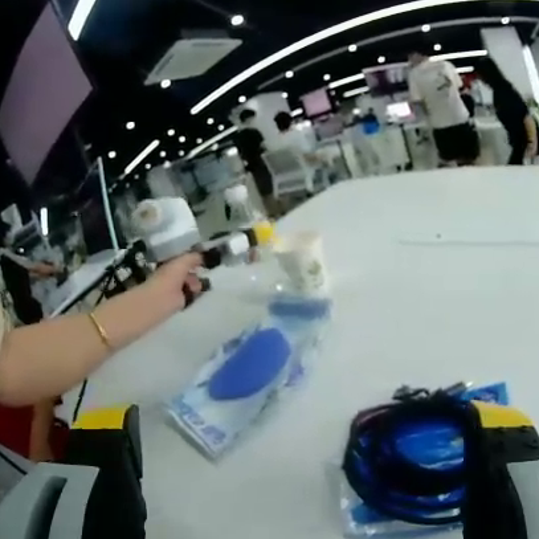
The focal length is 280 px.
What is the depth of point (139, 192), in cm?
424.0
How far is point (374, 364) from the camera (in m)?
0.256
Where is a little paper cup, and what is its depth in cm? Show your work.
Location: (298, 250)
Edge pixels: (281, 268), (323, 261)
Span in the image = √((323 - 281)² + (268 - 261)²) = 43 px
True span ≈ 5.8 cm
Depth = focal length · true span / span in the image = 280 · 5.8 / 43 = 37.8 cm
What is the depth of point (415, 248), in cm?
42.2
